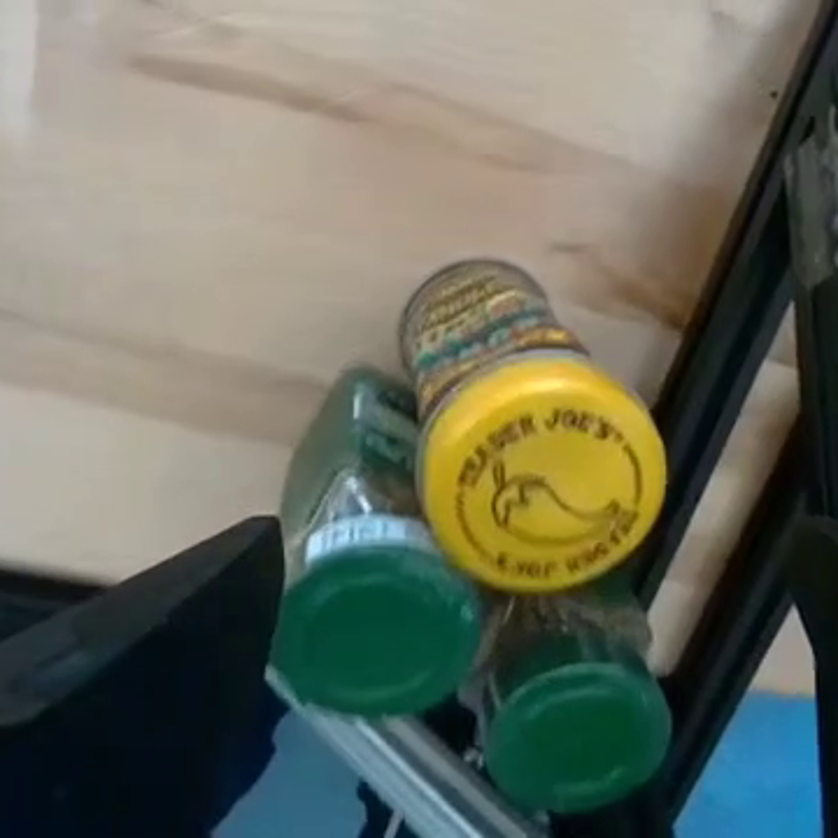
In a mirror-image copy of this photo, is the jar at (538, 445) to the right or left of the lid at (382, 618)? left
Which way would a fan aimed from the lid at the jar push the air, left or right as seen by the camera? right
